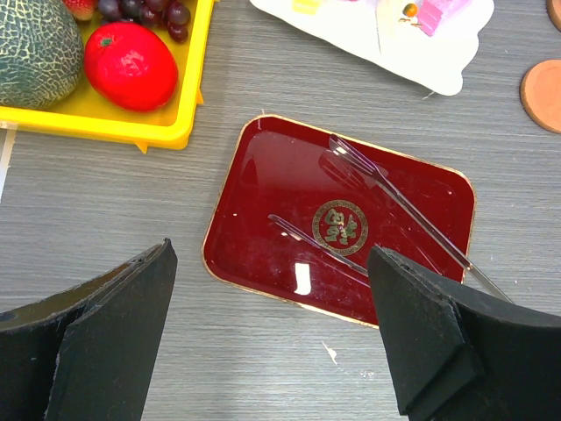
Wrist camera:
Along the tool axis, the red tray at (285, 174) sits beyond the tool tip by 16.7 cm.
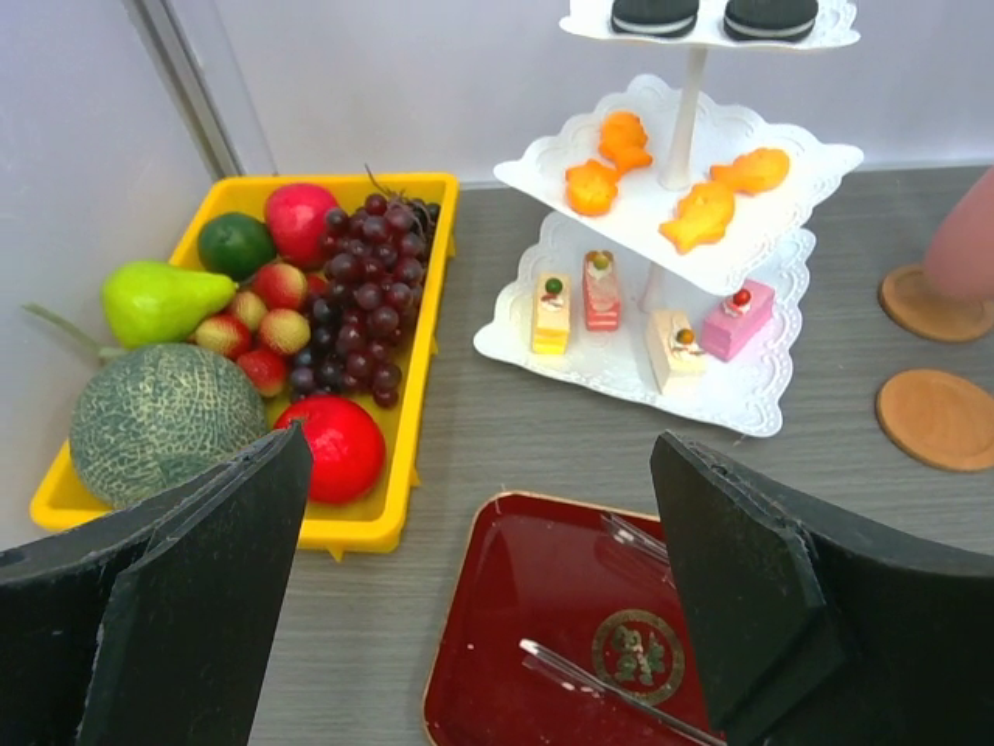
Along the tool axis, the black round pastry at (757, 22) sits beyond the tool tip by 25.0 cm.
